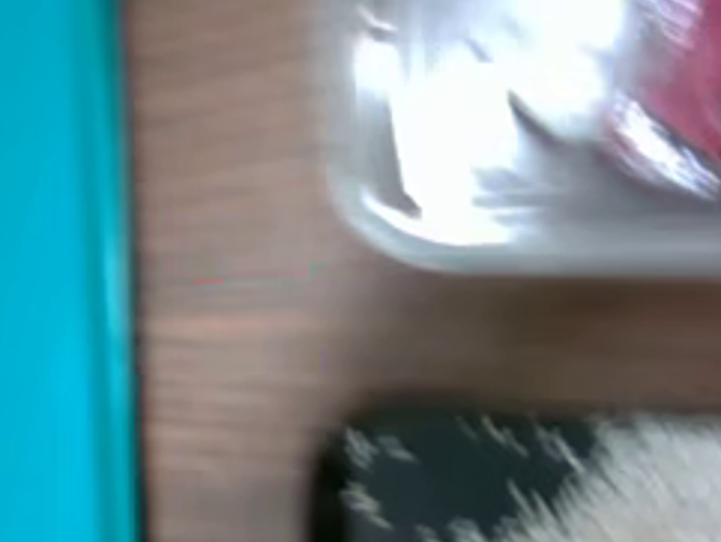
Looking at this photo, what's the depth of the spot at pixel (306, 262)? roughly 0.307 m
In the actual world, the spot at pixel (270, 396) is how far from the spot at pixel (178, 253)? roughly 0.054 m
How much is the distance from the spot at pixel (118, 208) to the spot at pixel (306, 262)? roughly 0.062 m
